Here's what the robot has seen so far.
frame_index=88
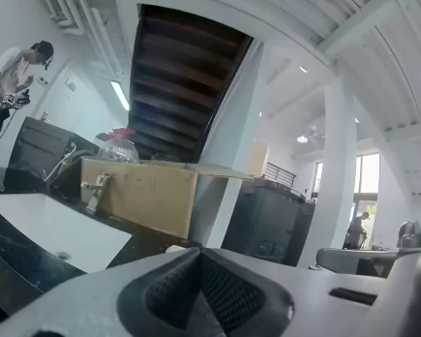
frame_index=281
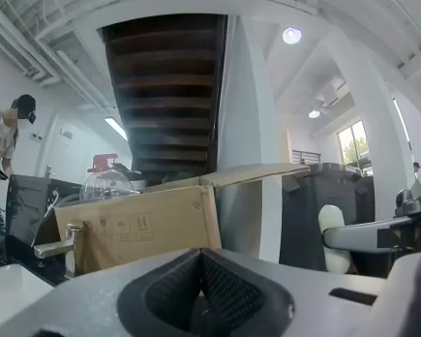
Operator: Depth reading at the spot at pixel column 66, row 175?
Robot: 1.96 m from the camera.
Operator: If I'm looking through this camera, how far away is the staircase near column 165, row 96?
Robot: Approximately 1.74 m.
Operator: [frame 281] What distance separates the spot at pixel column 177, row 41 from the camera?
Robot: 1.27 m or so.
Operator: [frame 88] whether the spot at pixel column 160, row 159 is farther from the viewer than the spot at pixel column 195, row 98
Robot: no
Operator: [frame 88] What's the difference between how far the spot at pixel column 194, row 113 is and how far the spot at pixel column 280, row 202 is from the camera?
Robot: Just about 1.10 m.
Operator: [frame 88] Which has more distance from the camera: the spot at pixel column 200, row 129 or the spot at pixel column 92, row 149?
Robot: Probably the spot at pixel column 200, row 129.
